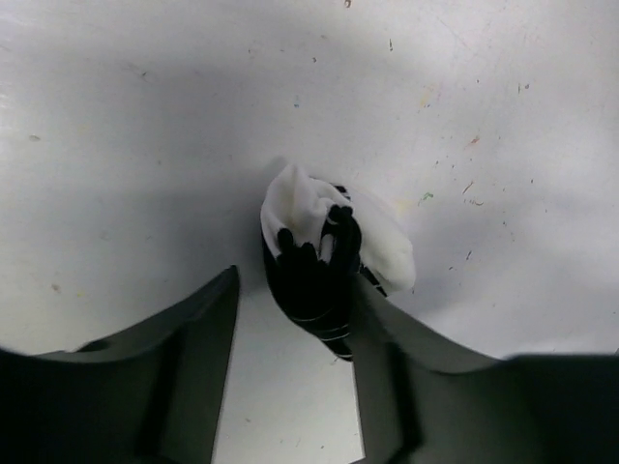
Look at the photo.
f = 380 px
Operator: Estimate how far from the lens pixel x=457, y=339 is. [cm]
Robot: 28.8
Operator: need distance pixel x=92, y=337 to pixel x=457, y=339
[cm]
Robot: 24.8
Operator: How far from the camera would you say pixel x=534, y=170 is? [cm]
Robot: 23.9
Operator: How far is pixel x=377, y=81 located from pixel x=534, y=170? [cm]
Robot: 14.4
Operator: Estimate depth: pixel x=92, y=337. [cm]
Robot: 14.3
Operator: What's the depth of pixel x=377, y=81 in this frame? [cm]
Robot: 15.6
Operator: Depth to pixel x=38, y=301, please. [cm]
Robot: 12.8
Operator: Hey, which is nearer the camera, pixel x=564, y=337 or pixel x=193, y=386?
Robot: pixel x=193, y=386
